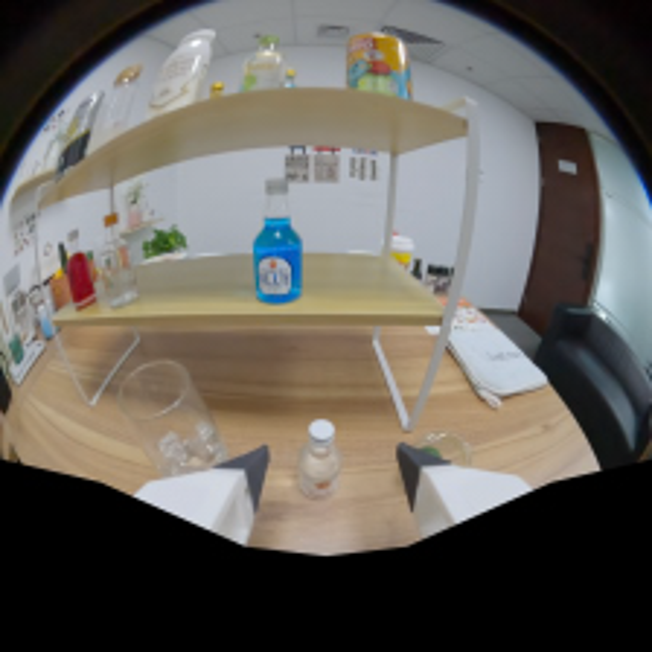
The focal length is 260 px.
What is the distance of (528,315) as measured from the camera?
2204mm

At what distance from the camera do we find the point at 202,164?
5.009 feet

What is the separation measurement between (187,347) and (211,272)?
0.655 ft

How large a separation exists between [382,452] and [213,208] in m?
2.07

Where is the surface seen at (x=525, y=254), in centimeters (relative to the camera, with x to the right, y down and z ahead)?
(218.8, -80.6, 205.2)

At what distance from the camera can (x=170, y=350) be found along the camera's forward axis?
1.317 feet

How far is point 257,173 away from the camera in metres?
1.63

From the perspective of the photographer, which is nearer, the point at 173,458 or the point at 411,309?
the point at 173,458

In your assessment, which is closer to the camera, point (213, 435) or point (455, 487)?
point (455, 487)

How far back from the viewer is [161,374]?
0.554 ft

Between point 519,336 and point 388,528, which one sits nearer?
point 388,528

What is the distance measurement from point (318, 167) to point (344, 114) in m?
1.82

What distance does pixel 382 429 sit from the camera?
28.6 centimetres

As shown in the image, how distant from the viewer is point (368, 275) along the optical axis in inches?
11.09

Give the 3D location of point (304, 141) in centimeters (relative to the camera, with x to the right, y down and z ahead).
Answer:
(-2.7, -22.7, 24.7)

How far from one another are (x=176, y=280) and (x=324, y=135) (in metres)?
0.24

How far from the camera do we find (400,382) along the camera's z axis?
36.1 cm
